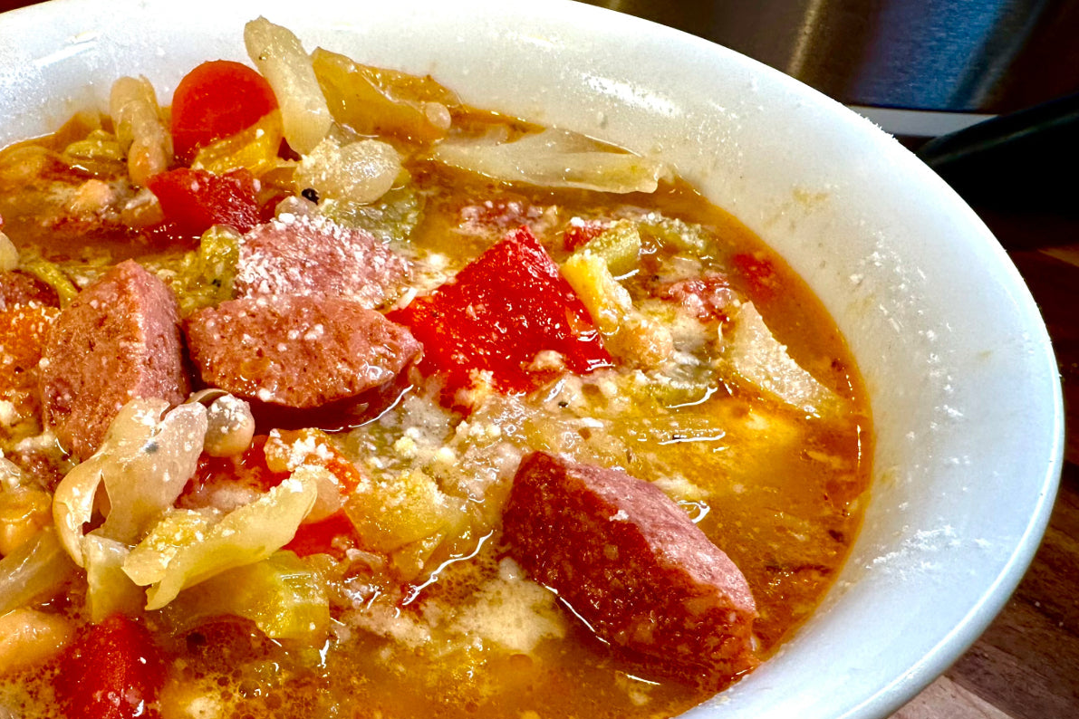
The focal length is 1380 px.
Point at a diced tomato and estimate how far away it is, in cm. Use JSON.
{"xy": [505, 320], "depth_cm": 17.4}
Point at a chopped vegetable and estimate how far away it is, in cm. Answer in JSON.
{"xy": [553, 161], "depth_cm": 20.5}
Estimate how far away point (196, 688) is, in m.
0.138
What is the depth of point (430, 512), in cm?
14.9
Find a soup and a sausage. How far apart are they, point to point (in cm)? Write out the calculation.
Soup: at (317, 435), depth ≈ 15.8 cm
Sausage: at (631, 567), depth ≈ 14.0 cm
Difference across the image ≈ 3.5 cm
Depth difference = 15.8 - 14.0 = 1.8 cm
Distance = √(difference across the image² + depth difference²) = √(3.5² + 1.8²) = 3.9 cm
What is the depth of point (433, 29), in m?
0.219
